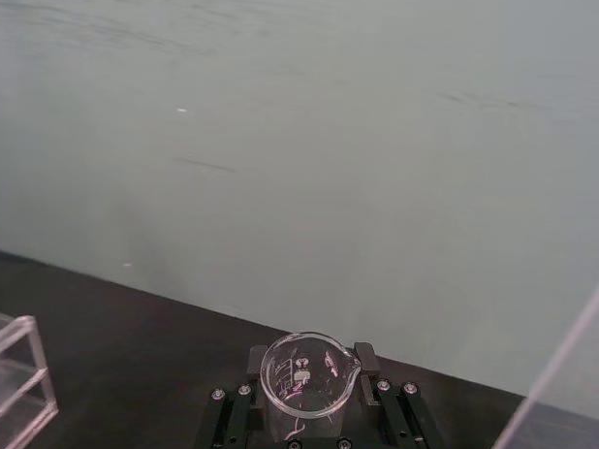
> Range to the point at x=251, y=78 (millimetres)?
The camera is 581 millimetres from the point at x=251, y=78.
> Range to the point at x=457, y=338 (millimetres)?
Estimated at 720 millimetres.
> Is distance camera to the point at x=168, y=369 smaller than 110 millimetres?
No
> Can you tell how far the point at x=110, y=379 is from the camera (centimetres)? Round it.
I'd say 25 centimetres.
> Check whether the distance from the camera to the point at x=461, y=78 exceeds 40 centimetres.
Yes
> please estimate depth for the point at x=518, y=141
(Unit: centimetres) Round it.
It's 53 centimetres away.
